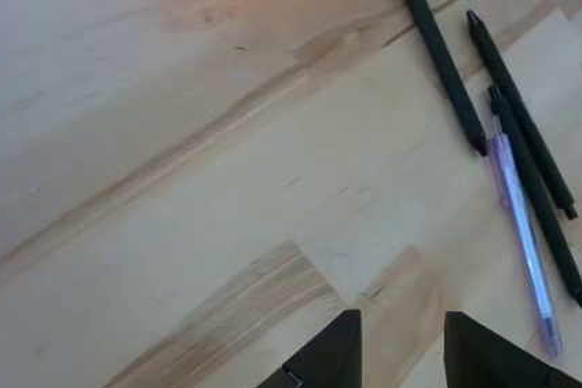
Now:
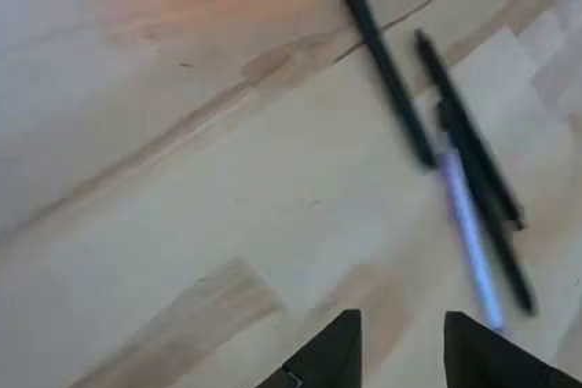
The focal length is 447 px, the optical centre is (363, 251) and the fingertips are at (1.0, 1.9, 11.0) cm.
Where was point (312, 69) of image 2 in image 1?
[363, 53]
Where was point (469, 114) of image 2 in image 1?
[520, 99]
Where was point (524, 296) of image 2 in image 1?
[574, 286]
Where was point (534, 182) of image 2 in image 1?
out of view
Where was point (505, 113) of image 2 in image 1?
[556, 99]
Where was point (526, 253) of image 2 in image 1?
[574, 243]
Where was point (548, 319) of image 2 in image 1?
out of view
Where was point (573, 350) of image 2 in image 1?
out of view
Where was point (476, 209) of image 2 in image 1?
[524, 194]
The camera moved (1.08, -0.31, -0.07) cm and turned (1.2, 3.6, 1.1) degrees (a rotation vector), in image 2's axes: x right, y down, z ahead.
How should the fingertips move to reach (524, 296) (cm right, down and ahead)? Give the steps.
In image 1: (574, 286)
Lens distortion: small
Corrected for the turn = (574, 286) rotated by (-1.2, -3.6, -1.1) degrees = (542, 291)
Disparity in x = 542 - 524 = 18 px
Pixels from centre = 542 - 363 = 179 px
Depth = (focal length · move right - pixels from centre · move ahead) / disparity = (447 · 1.08 - 179 · (-0.07)) / 18 = (482.76 - (-12.53)) / 18 = 495.29 / 18 = 27.5 cm
Right of the camera = (x - centre x) · depth / focal length = (524 - 363) · 27.5 / 447 = 9.9 cm
Down from the camera = (y - centre y) · depth / focal length = (296 - 251) · 27.5 / 447 = 2.8 cm
From the fingertips = (right, down, depth) - fingertips = (9.9, 2.8, 27.5) - (1.0, 1.9, 11.0) = (8.9, 0.9, 16.5) cm
Between the fingers? no
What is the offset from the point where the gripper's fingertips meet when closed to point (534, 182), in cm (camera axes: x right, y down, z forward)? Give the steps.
In image 1: out of view, so can't triangulate
Depth ≈ 31.8 cm
Right of the camera = (x - centre x) · depth / focal length = (534 - 363) · 31.8 / 447 = 12.2 cm
Down from the camera = (y - centre y) · depth / focal length = (182 - 251) · 31.8 / 447 = -4.9 cm
From the fingertips = (right, down, depth) - fingertips = (12.2, -4.9, 31.8) - (1.0, 1.9, 11.0) = (11.2, -6.8, 20.8) cm
Between the fingers? no
